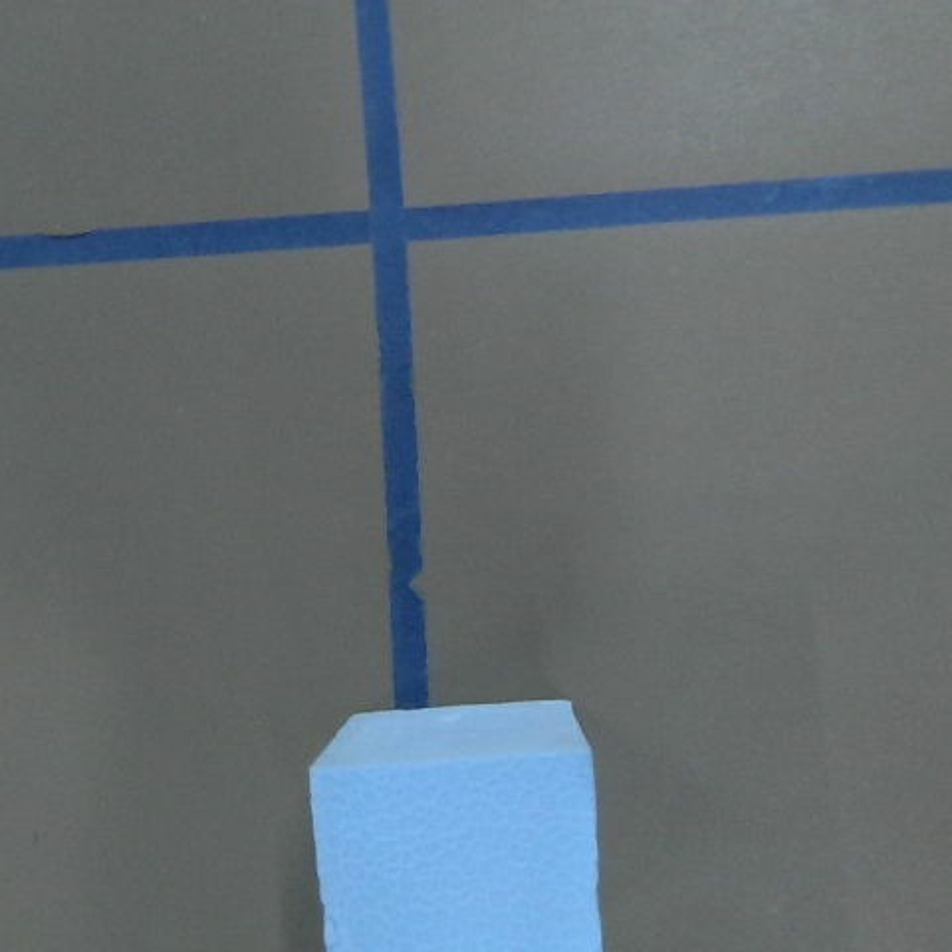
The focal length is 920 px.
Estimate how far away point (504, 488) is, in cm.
25.8
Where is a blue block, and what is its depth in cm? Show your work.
Position in the image: (453, 814)
Opposite edges: (316, 836), (593, 825)
Span in pixels = sqrt((593 - 316)^2 + (836 - 825)^2) = 277 px
Real span: about 5.6 cm
Depth = focal length * real span / span in pixels = 920 * 5.6 / 277 = 18.6 cm
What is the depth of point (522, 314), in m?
0.261
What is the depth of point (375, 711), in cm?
25.6
